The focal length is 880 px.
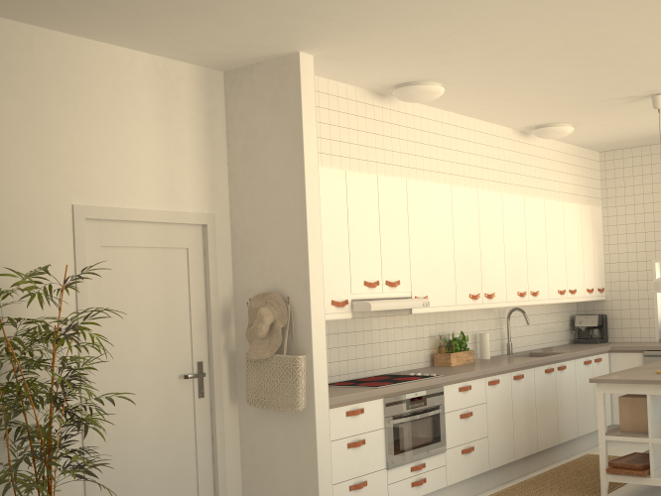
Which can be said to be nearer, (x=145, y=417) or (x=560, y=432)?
(x=145, y=417)

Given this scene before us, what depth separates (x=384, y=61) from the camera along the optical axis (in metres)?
5.27

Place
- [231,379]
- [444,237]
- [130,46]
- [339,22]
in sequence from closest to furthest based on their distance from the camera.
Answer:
[339,22] → [130,46] → [231,379] → [444,237]

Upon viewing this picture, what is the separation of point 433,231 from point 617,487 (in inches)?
92.5

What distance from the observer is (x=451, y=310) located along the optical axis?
6.60 m

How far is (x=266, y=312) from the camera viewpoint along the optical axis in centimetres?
502

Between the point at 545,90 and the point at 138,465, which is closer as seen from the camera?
the point at 138,465

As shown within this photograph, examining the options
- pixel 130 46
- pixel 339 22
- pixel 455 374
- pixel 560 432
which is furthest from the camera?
pixel 560 432

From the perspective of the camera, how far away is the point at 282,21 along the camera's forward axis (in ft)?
14.7

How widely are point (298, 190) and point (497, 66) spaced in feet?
5.05

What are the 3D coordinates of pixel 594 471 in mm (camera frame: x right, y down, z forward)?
(2138, 1808, 6929)

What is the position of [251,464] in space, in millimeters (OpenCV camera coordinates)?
(-469, 1291, 5217)

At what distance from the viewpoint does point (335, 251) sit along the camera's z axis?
18.3 feet

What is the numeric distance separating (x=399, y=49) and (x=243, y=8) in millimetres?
1104

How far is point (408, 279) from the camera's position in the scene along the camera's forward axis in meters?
6.18

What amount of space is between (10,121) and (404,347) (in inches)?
135

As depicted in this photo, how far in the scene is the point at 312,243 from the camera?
16.4 ft

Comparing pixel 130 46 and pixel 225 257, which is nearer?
pixel 130 46

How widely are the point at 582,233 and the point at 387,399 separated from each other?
3.87 meters

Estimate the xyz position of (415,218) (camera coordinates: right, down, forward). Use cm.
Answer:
(61, -21, 630)

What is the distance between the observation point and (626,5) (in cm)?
437

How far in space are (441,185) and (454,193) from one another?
19 cm

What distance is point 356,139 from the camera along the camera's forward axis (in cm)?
584
